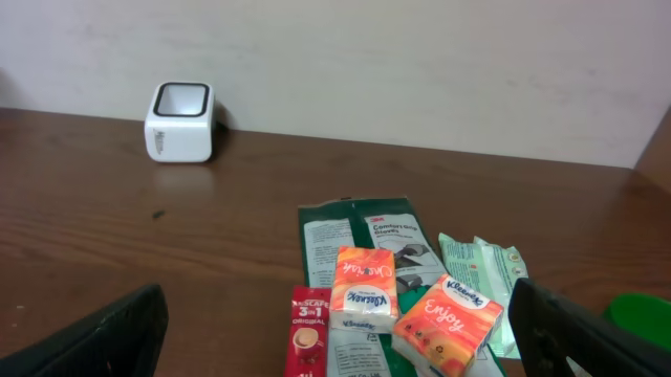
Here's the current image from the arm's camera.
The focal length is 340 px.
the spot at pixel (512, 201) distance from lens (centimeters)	48.5
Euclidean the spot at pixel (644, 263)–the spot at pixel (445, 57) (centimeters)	37.9
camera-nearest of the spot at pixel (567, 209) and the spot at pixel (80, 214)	spot at pixel (80, 214)
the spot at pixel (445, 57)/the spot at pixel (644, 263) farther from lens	spot at pixel (445, 57)
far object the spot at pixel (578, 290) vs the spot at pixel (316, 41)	spot at pixel (316, 41)
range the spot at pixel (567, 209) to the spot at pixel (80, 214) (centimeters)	62.4
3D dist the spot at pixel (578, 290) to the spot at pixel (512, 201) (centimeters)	16.5
